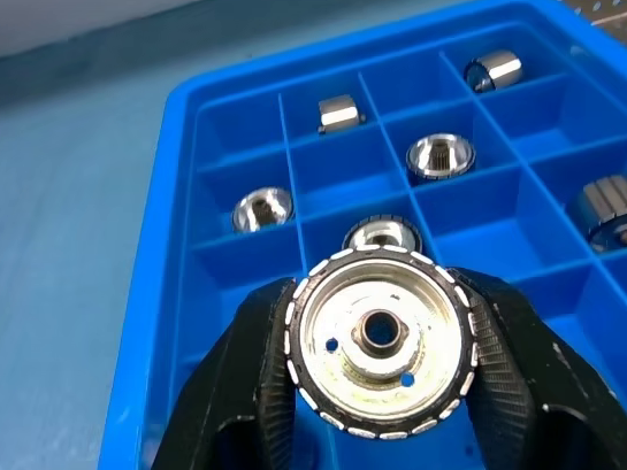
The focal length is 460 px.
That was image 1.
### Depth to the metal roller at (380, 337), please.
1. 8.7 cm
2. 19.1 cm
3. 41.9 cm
1

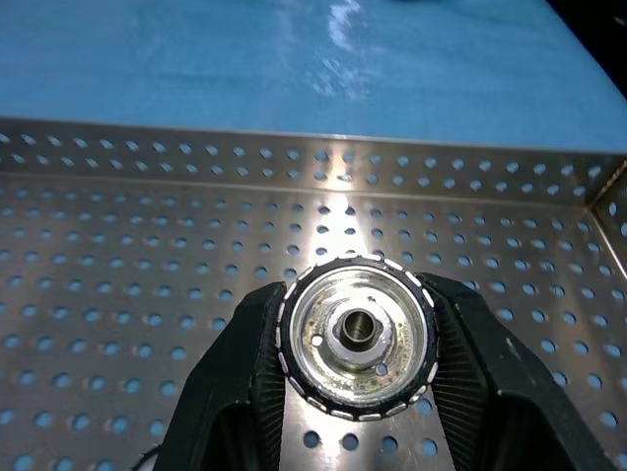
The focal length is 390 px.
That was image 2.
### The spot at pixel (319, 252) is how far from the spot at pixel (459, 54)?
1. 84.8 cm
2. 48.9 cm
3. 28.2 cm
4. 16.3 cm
3

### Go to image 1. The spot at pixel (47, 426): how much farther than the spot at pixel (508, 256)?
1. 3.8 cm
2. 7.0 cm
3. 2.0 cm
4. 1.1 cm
1

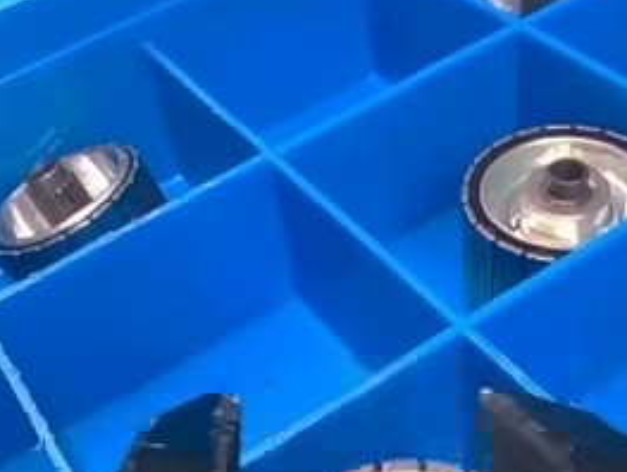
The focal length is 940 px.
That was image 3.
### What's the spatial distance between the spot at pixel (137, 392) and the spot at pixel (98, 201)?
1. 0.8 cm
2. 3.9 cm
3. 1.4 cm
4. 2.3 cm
2

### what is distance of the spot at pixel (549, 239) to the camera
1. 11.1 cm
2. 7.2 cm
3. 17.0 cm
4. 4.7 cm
3

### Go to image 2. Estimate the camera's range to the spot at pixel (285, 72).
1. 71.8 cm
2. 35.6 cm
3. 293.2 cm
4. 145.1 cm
2

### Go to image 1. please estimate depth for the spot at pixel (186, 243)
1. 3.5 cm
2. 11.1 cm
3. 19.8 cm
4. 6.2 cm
3

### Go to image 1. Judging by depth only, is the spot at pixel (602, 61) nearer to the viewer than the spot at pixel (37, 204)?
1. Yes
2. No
1

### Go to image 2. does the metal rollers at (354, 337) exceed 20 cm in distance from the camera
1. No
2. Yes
1

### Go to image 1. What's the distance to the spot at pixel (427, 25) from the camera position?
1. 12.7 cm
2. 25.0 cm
2

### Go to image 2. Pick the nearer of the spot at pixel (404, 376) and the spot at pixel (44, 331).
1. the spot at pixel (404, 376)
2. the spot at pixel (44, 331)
1

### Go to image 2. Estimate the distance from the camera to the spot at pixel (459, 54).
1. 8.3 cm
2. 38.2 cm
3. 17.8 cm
2

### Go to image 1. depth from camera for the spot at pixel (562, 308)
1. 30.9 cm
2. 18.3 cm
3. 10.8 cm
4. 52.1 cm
2

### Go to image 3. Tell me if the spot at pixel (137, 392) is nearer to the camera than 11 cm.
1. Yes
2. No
2

